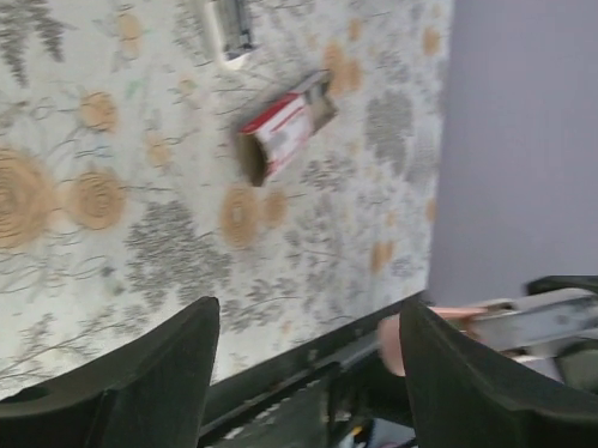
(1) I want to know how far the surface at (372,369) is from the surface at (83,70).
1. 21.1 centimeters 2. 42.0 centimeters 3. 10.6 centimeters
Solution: 2
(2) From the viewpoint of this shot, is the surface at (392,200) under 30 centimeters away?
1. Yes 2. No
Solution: 2
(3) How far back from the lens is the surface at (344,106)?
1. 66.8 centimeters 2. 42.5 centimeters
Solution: 2
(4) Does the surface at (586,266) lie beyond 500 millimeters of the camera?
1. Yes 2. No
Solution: 1
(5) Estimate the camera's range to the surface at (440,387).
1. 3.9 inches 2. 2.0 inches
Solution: 1
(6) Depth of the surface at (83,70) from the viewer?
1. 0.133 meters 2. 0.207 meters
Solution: 2
